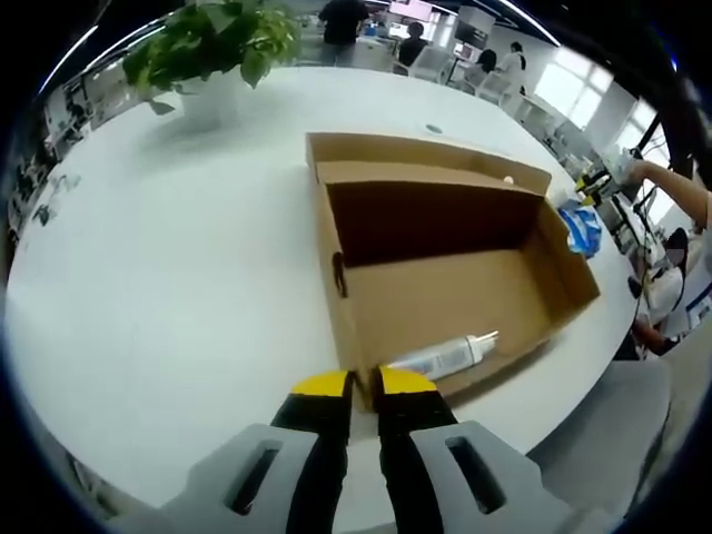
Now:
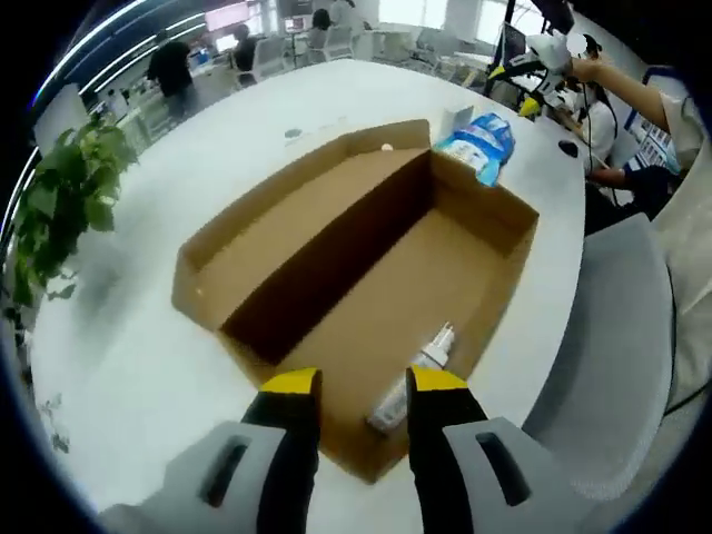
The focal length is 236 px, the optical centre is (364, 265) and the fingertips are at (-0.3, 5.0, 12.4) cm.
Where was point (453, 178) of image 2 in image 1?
[550, 227]
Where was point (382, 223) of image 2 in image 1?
[480, 225]
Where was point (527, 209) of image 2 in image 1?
[593, 285]
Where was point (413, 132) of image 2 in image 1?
[535, 179]
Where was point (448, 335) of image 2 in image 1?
[490, 342]
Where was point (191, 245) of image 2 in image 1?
[317, 137]
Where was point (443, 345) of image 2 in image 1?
[482, 347]
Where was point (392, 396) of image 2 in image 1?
[420, 360]
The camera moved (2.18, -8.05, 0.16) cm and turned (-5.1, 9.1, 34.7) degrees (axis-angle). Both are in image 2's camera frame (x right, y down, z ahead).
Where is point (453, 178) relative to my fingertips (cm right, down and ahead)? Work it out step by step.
Match in image 1: (550, 227)
Lens distortion: too large to triangulate
Depth: about 25.8 cm
Right of the camera: about 10.8 cm
Down from the camera: about -10.5 cm
From the fingertips = (right, down, depth) - fingertips = (10.8, -10.5, 25.8) - (-0.3, 5.0, 12.4) = (11.1, -15.5, 13.4) cm
Would closing now pinch that exact spot? no
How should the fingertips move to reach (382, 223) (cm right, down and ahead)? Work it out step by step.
Match in image 1: (480, 225)
Lens distortion: too large to triangulate
Depth: about 26.0 cm
Right of the camera = (x - centre x) * depth / focal length = (382 - 364) * 26.0 / 236 = 2.0 cm
Down from the camera = (y - centre y) * depth / focal length = (223 - 265) * 26.0 / 236 = -4.6 cm
From the fingertips = (right, down, depth) - fingertips = (2.0, -4.6, 26.0) - (-0.3, 5.0, 12.4) = (2.3, -9.6, 13.6) cm
Would closing now pinch that exact spot? no
